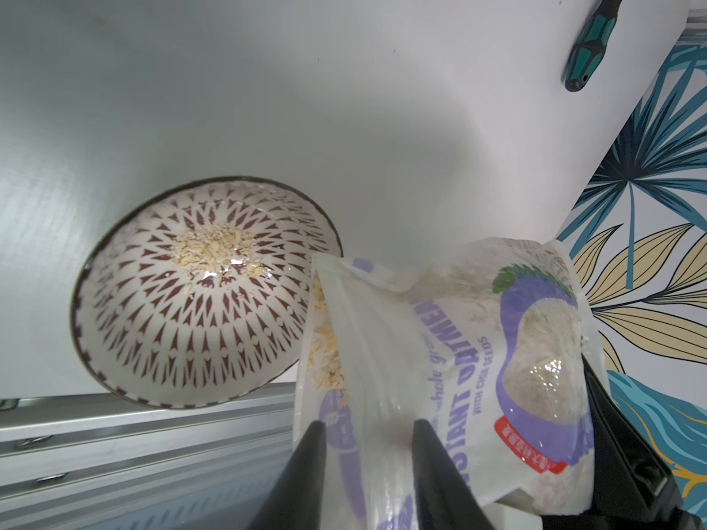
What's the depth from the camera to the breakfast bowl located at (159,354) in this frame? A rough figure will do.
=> 15 centimeters.
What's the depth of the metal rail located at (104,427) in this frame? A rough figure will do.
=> 19 centimeters.
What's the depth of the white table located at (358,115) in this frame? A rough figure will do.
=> 20 centimeters.
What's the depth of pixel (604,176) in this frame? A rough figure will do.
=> 57 centimeters.
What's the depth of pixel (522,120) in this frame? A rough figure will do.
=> 32 centimeters.
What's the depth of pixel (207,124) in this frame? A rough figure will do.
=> 15 centimeters.
